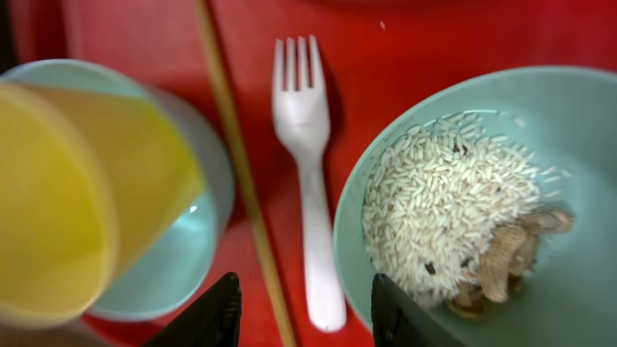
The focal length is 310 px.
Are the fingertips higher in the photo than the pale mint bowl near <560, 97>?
no

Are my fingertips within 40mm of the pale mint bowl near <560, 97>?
no

